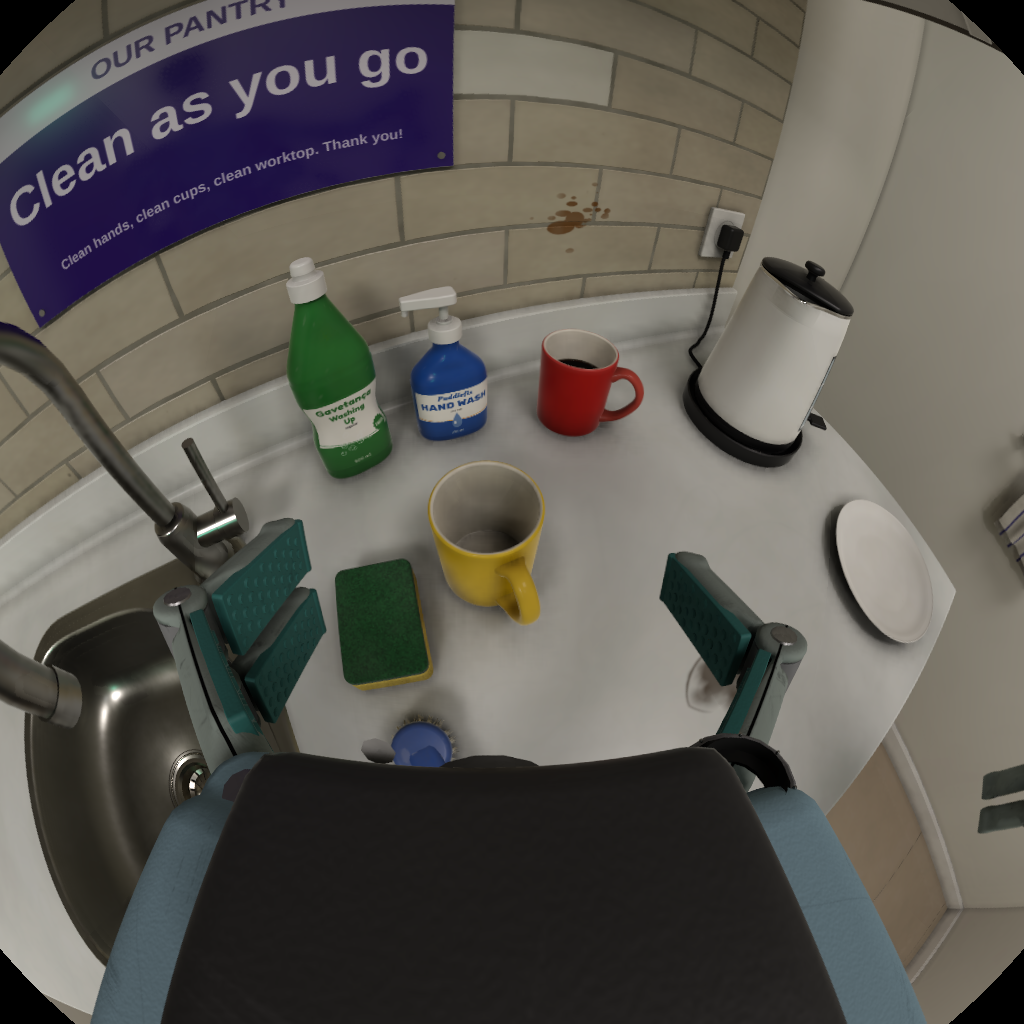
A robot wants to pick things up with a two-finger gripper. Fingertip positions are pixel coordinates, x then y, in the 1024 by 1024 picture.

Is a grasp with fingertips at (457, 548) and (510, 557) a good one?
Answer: No

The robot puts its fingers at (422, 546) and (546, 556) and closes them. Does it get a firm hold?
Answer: Yes

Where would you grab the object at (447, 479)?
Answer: [[423, 542], [548, 550]]

